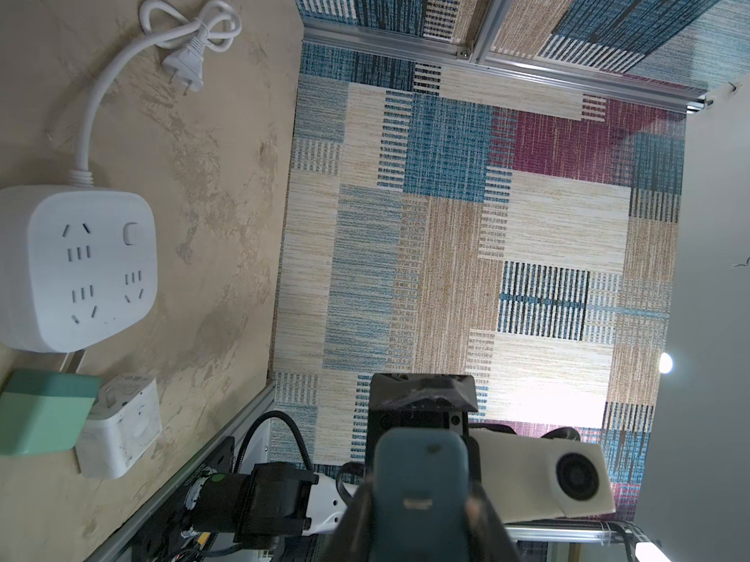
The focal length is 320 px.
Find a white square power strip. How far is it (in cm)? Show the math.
Position in the image: (66, 241)
Edges: (67, 186), (67, 351)
Size in pixels = 351 − 186 = 165 px
Real size ≈ 9.8 cm
Distance = focal length × real size ÷ size in pixels = 320 × 9.8 ÷ 165 = 19.0 cm
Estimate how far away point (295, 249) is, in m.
0.728
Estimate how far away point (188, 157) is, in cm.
34.9
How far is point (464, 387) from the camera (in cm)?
18.2
